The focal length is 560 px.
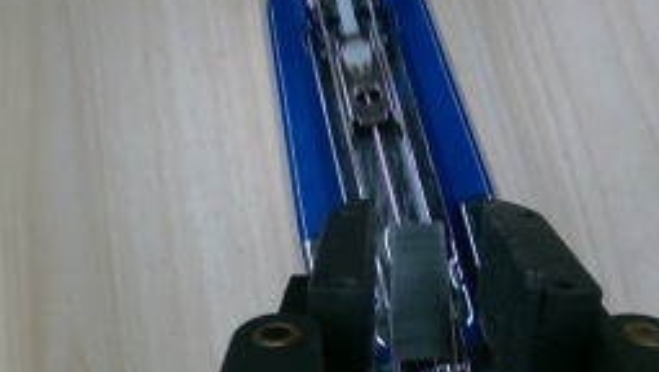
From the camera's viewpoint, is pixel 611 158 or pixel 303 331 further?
pixel 611 158

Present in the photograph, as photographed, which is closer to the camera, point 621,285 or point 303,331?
point 303,331

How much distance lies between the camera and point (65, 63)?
20.0 cm

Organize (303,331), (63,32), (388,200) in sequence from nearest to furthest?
1. (303,331)
2. (388,200)
3. (63,32)

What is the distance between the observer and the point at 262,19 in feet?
0.63

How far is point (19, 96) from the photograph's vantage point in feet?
0.65

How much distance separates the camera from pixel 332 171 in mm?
161

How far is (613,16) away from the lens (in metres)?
0.17

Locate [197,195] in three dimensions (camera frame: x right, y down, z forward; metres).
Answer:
(-0.041, 0.003, 0.180)

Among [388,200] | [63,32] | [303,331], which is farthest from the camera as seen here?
[63,32]

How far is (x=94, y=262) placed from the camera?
180 mm

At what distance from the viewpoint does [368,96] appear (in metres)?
0.15

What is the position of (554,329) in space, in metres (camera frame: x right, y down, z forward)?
(0.029, 0.019, 0.070)

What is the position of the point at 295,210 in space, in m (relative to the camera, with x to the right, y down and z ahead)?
(-0.009, 0.007, 0.165)

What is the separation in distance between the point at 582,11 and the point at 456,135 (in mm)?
61

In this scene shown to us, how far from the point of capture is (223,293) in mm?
171

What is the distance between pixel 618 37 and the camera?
0.559 ft

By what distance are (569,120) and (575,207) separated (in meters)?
0.03

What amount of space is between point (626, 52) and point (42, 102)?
0.19m

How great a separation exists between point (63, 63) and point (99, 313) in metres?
0.09

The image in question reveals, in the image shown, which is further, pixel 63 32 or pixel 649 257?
pixel 63 32

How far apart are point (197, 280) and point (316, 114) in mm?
61

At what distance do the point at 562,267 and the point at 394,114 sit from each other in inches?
3.17
